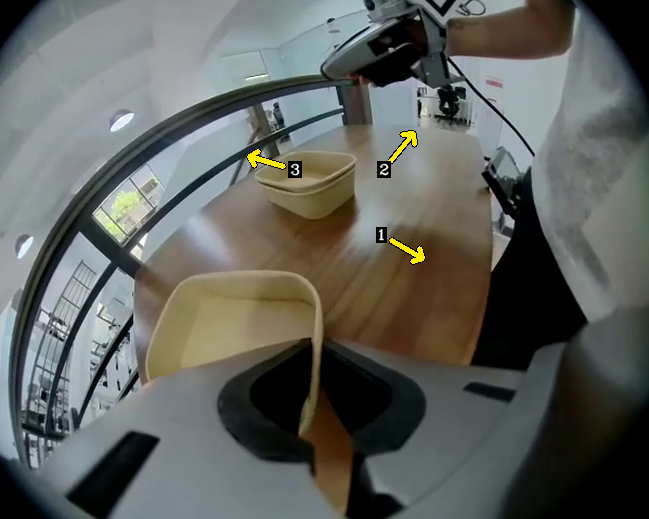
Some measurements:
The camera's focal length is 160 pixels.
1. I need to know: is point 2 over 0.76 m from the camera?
No
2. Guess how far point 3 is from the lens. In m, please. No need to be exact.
1.77
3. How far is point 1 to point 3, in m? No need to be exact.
2.34
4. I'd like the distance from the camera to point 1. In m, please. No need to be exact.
0.15
